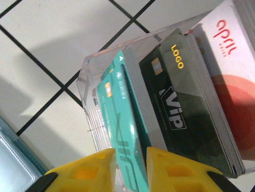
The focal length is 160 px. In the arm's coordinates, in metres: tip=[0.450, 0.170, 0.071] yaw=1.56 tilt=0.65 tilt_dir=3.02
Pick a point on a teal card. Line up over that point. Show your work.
Teal card: at (119, 116)
Going straight down, the gripper lands at: (129, 153)
Error right in the picture ≈ -0.006 m
Error up in the picture ≈ 0.025 m
Picture right, in the arm's axes = (cos(yaw), sin(yaw)) = (cos(1.56), sin(1.56)) = (0.011, 1.000)
Picture up, in the arm's axes = (-sin(yaw), cos(yaw)) = (-1.000, 0.011)
Move = error right · picture right + error up · picture up = -0.006 · (0.011, 1.000) + 0.025 · (-1.000, 0.011) = (-0.025, -0.006) m
New position = tip + move = (0.450, 0.170) + (-0.025, -0.006) = (0.425, 0.164) m
Distance to move = √((-0.025)² + (-0.006)²) = 0.026 m
Lined up before the move (within 0.02 m)? 0.026 ≥ 0.02, so no
